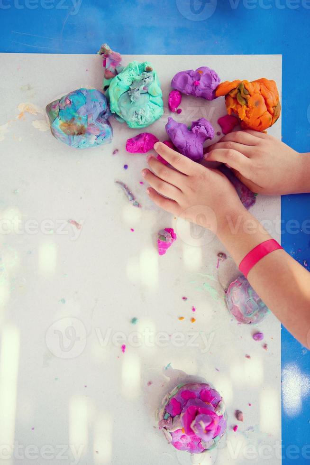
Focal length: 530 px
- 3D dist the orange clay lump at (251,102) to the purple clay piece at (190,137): 7.8 centimeters
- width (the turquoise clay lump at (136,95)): 6.0 centimeters
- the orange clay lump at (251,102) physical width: 6.0 centimeters
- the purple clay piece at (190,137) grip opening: 5.4 centimeters
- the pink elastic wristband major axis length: 5.0 centimeters
